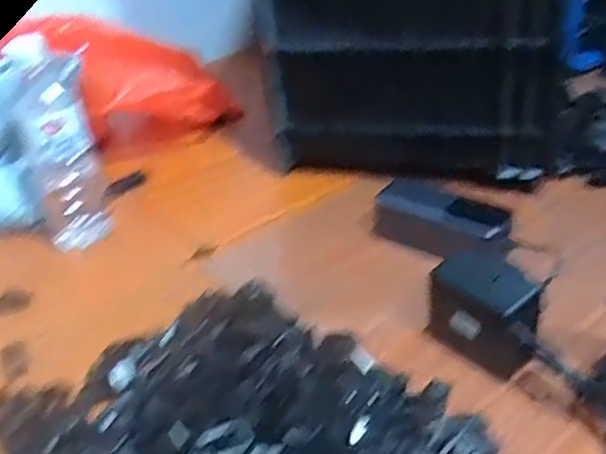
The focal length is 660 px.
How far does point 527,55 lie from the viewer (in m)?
0.671

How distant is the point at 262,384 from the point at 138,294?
0.219m

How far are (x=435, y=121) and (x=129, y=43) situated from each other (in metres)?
0.439

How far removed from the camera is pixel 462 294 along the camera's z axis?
20.02 inches

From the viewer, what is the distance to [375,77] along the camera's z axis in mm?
702

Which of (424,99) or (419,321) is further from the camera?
(424,99)

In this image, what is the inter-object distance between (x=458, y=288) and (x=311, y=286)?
18.0 centimetres

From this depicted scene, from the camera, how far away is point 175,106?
878 millimetres

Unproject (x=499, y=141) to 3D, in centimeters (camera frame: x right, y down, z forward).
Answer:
(21.0, -9.1, 70.5)

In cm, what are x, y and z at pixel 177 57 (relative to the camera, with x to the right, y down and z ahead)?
(-17.7, -23.8, 93.3)

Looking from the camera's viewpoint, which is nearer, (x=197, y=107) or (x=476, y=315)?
(x=476, y=315)

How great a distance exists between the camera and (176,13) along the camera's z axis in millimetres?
1025

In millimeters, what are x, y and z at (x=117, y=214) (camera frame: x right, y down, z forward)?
(-210, -14, 749)

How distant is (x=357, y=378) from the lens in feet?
1.597

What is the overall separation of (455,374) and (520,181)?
0.999 feet

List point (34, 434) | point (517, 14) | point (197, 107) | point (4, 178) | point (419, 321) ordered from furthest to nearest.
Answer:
1. point (197, 107)
2. point (4, 178)
3. point (517, 14)
4. point (419, 321)
5. point (34, 434)

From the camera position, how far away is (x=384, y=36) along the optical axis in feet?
2.259

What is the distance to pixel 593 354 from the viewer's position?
1.735ft

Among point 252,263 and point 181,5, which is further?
point 181,5

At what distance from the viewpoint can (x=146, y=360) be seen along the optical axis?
1.746ft

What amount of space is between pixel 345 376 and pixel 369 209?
0.795ft

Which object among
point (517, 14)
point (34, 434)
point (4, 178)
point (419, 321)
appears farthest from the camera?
point (4, 178)

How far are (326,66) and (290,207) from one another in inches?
6.45
